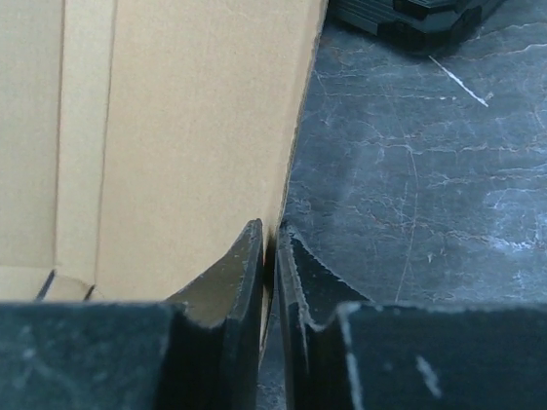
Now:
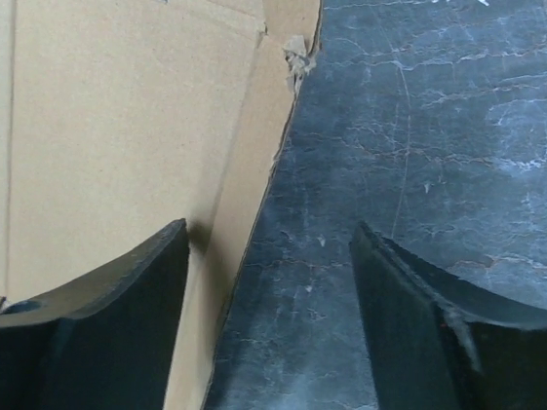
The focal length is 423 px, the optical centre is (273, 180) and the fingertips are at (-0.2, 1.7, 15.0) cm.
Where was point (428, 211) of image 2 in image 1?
[430, 279]
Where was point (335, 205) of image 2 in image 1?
[347, 267]
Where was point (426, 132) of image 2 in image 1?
[431, 209]
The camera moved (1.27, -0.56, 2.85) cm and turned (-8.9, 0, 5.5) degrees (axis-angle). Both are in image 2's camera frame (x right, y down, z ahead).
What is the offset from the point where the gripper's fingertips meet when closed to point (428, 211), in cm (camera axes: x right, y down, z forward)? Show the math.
In image 1: (430, 279)
Lens distortion: small
With the camera's turn undone = (430, 279) rotated by (8.9, 0, -5.5) degrees = (432, 197)
Disparity in y = 197 − 211 = -14 px
Pixels from centre = 197 − 180 = 17 px
Depth = (focal length × move down − pixels from centre × move ahead) / disparity = (423 × (-0.56) − 17 × 2.85) / (-14) = (-236.88 − 48.45) / (-14) = -285.33 / (-14) = 20.4 cm
Right of the camera = (x − centre x) × depth / focal length = (428 − 273) × 20.4 / 423 = 7.5 cm
Down from the camera = (y − centre y) × depth / focal length = (211 − 180) × 20.4 / 423 = 1.5 cm
From the fingertips = (right, down, depth) − fingertips = (7.5, 1.5, 20.4) − (-0.2, 1.7, 15.0) = (7.7, -0.2, 5.4) cm
Between the fingers? no
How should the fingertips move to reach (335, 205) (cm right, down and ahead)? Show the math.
In image 1: (347, 267)
Lens distortion: small
With the camera's turn undone = (347, 267) rotated by (8.9, 0, -5.5) degrees = (350, 193)
Disparity in x = 350 − 335 = 15 px
Pixels from centre = 350 − 273 = 77 px
Depth = (focal length × move right − pixels from centre × move ahead) / disparity = (423 × 1.27 − 77 × 2.85) / 15 = (537.21 − 219.45) / 15 = 317.76 / 15 = 21.2 cm
Right of the camera = (x − centre x) × depth / focal length = (335 − 273) × 21.2 / 423 = 3.1 cm
Down from the camera = (y − centre y) × depth / focal length = (205 − 180) × 21.2 / 423 = 1.3 cm
From the fingertips = (right, down, depth) − fingertips = (3.1, 1.3, 21.2) − (-0.2, 1.7, 15.0) = (3.3, -0.4, 6.2) cm
Between the fingers? no
